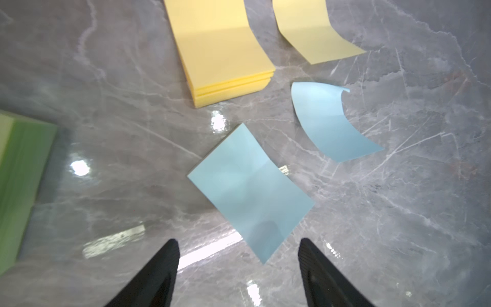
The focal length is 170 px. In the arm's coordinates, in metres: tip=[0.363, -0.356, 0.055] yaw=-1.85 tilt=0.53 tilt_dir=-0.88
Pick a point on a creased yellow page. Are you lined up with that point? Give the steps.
Creased yellow page: pixel (302, 17)
Spot straight below the gripper: (227, 225)
Gap right in the picture ≈ 0.064 m
Gap up in the picture ≈ 0.150 m
Picture right, in the arm's axes = (cos(yaw), sin(yaw)) = (cos(-1.85), sin(-1.85)) = (-0.276, -0.961)
Picture up, in the arm's axes = (-sin(yaw), cos(yaw)) = (0.961, -0.276)
Move = gap right * picture right + gap up * picture up = 0.064 * (-0.276, -0.961) + 0.150 * (0.961, -0.276) = (0.126, -0.103) m
Target = tip + move = (0.363, -0.356) + (0.126, -0.103) = (0.489, -0.459) m
Length of the move = sqrt(0.126^2 + (-0.103)^2) = 0.163 m
Lined up (within 0.02 m)? 0.163 >= 0.02, so no
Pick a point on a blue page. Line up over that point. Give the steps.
Blue page: pixel (254, 195)
Spot straight below the gripper: (227, 225)
Gap right in the picture ≈ 0.020 m
Gap up in the picture ≈ 0.018 m
Picture right, in the arm's axes = (cos(yaw), sin(yaw)) = (cos(-1.85), sin(-1.85)) = (-0.276, -0.961)
Picture up, in the arm's axes = (-sin(yaw), cos(yaw)) = (0.961, -0.276)
Move = gap right * picture right + gap up * picture up = 0.020 * (-0.276, -0.961) + 0.018 * (0.961, -0.276) = (0.012, -0.024) m
Target = tip + move = (0.363, -0.356) + (0.012, -0.024) = (0.375, -0.380) m
Length of the move = sqrt(0.012^2 + (-0.024)^2) = 0.027 m
Lined up to begin with (within 0.02 m)? 0.027 >= 0.02, so no
